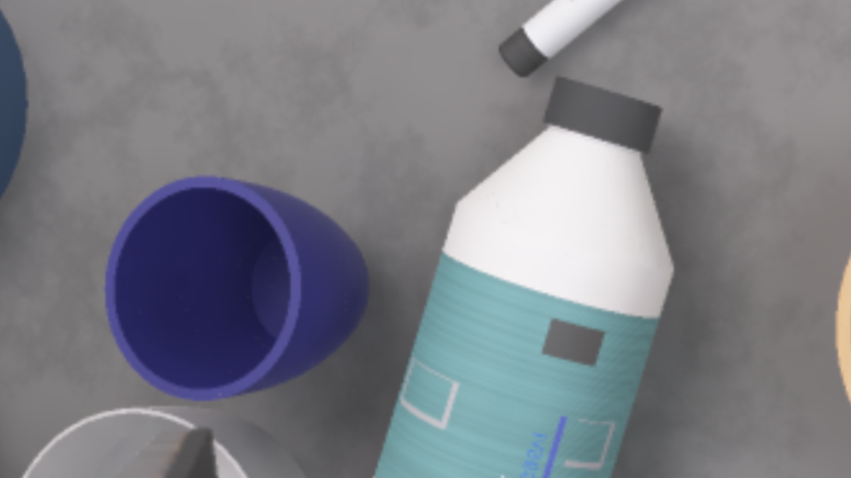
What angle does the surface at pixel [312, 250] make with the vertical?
2°
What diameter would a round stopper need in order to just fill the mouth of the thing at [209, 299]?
5.4 centimetres
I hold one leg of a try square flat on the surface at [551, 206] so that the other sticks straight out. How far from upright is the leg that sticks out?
34°
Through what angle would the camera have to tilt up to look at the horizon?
66°
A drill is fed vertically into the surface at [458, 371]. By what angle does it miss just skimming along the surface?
76°
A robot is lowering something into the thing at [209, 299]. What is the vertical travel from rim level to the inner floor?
5.8 centimetres
